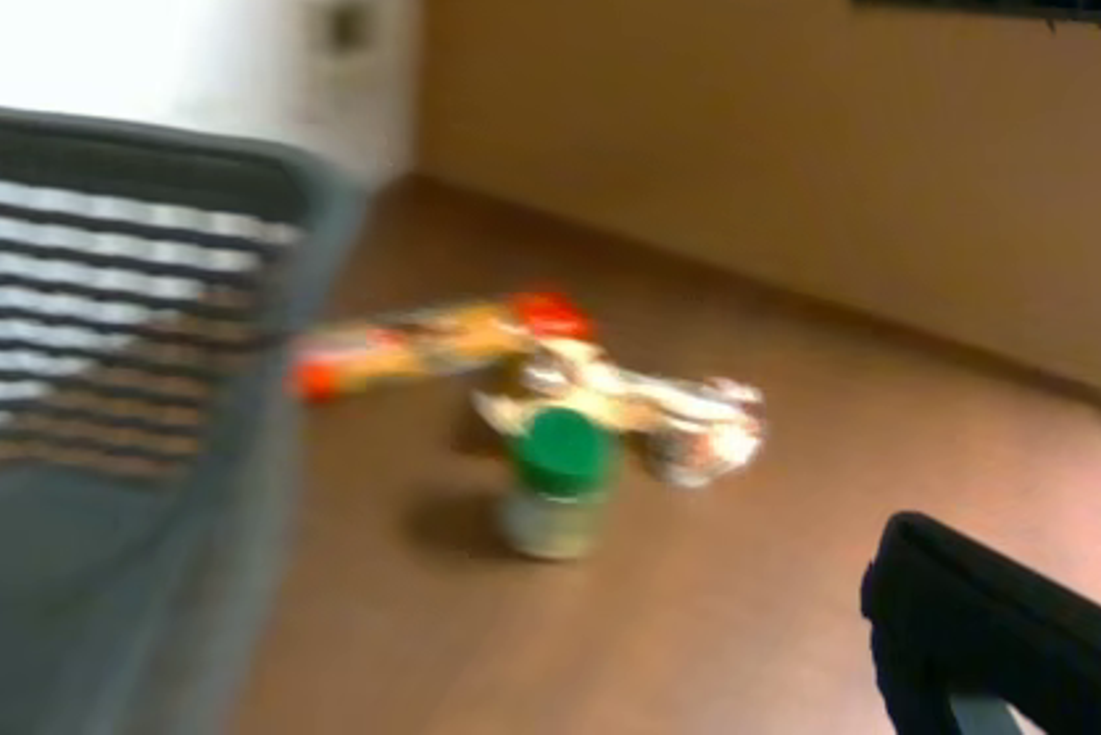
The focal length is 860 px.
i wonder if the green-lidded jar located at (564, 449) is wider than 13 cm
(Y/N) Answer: N
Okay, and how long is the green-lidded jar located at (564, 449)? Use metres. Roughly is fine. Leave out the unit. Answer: 0.10
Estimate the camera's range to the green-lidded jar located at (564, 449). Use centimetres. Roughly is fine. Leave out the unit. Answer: 56
